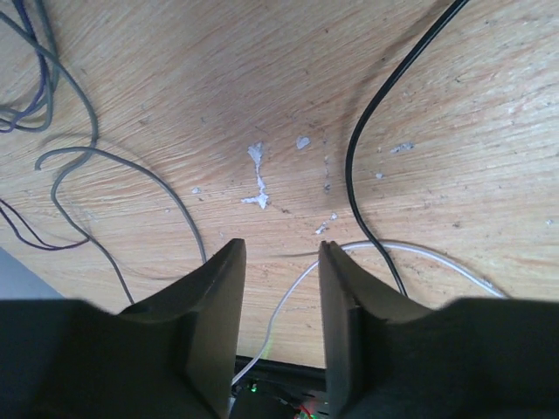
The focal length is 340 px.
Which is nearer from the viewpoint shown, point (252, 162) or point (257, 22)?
point (257, 22)

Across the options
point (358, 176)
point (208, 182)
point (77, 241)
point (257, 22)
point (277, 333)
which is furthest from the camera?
point (77, 241)

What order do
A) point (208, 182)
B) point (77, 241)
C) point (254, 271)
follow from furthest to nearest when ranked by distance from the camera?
point (77, 241), point (254, 271), point (208, 182)

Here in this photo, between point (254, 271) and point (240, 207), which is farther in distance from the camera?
point (254, 271)

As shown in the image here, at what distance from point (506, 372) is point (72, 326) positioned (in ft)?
0.14

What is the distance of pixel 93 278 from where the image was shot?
1.150ft

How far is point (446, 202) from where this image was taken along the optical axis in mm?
135

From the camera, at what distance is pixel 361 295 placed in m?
0.09

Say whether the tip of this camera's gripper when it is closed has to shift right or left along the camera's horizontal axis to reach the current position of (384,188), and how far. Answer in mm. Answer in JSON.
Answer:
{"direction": "right", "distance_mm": 49}

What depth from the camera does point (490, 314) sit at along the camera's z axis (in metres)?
0.03

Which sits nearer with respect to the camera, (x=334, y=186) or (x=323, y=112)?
(x=323, y=112)

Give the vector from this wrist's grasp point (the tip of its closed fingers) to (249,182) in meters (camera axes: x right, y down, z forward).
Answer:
(-0.009, -0.032, 0.019)

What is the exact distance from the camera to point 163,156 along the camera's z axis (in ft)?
0.59

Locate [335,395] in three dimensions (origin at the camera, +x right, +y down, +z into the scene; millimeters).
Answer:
(16, 53, 98)

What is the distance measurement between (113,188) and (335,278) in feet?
0.57

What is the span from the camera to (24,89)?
183mm

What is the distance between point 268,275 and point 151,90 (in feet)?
0.42

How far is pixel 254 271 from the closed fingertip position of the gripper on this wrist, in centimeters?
7.8

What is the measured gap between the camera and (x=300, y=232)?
0.591 feet

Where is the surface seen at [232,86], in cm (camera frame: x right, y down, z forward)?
(-1.9, -4.9, 13.5)

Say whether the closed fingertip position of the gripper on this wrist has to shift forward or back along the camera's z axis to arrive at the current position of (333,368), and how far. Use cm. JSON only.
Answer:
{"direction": "back", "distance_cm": 4.7}

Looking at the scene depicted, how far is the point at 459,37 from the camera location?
0.10m

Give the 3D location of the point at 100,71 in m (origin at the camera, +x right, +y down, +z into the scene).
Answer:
(-0.082, -0.064, 0.155)

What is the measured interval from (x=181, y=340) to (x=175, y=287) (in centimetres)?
3.5

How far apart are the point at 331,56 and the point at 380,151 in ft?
0.13

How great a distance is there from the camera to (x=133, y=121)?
16.9 cm

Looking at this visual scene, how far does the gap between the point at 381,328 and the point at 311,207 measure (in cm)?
11.4
